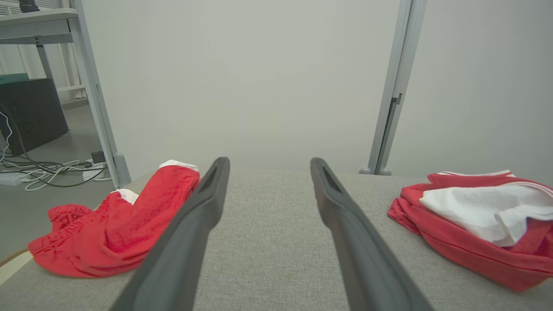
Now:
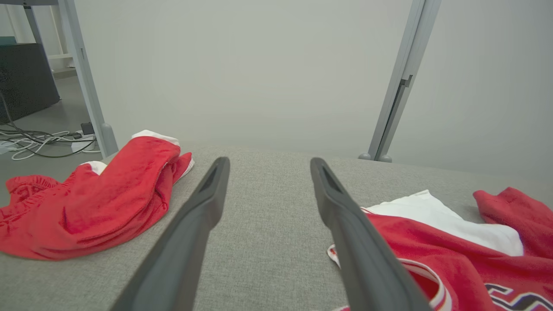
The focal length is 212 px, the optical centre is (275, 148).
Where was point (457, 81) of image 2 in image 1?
[444, 96]
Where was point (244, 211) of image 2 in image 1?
[259, 226]
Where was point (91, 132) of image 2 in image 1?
[101, 160]
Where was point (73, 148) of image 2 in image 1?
[84, 177]
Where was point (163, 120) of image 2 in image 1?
[173, 147]
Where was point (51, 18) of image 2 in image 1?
[59, 54]
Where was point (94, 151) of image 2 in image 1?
[105, 179]
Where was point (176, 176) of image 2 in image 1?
hidden
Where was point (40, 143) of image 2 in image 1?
[52, 173]
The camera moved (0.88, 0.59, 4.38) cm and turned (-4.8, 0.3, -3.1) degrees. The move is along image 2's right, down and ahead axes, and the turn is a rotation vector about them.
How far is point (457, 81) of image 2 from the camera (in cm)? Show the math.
Same point in image 1: (444, 96)
Lens distortion: too large to triangulate
Estimated depth ≈ 57.5 cm
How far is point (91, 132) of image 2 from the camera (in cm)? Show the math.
Same point in image 1: (101, 160)
Lens distortion: too large to triangulate
Estimated depth ≈ 110.5 cm
